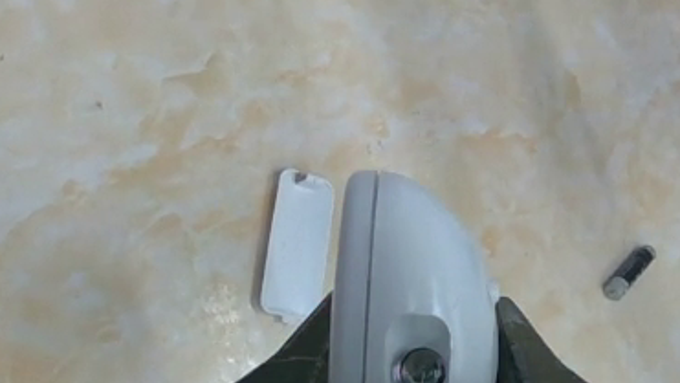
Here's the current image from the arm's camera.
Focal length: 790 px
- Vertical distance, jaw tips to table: 6.7 in
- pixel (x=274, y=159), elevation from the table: 0.0 in
